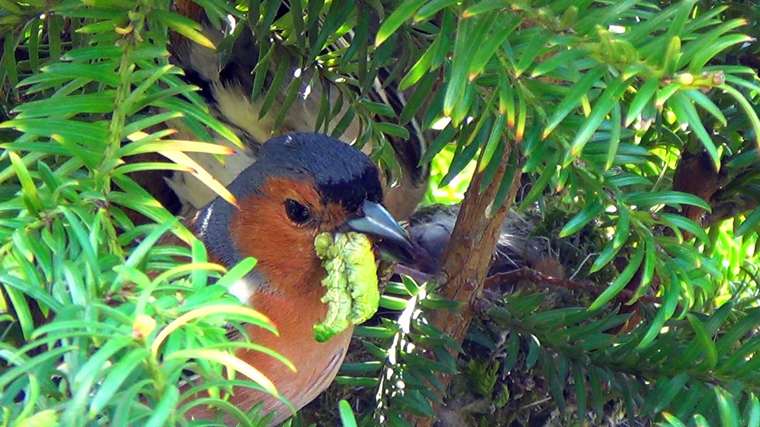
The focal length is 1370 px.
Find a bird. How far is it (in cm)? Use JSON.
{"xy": [289, 256], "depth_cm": 31.0}
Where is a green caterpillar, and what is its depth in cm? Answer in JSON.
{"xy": [346, 282], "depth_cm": 27.6}
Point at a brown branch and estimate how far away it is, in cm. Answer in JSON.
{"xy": [470, 257], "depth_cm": 29.9}
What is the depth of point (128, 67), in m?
0.226
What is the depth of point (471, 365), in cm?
35.6
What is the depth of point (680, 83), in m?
0.204
